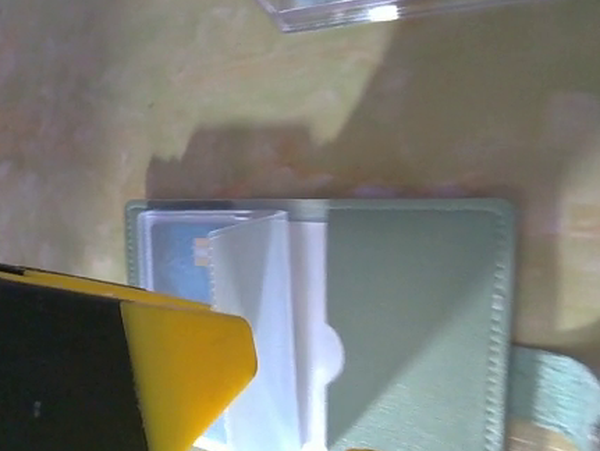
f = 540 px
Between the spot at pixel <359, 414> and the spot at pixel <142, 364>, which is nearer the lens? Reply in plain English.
the spot at pixel <142, 364>
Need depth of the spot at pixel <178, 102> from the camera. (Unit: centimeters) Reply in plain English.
It's roughly 22.3 cm from the lens.
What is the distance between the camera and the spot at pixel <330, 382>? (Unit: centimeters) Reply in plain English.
Roughly 18.0 cm.
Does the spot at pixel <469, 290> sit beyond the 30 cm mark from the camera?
no
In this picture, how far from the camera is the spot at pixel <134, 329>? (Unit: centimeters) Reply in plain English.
It's roughly 10.3 cm from the lens.
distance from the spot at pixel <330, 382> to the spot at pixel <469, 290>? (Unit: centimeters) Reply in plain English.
About 5.7 cm, straight-line.
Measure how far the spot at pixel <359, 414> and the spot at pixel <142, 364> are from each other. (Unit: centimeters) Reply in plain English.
They're about 9.5 cm apart.
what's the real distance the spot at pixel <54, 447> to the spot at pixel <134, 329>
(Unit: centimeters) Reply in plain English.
They're about 2.7 cm apart.
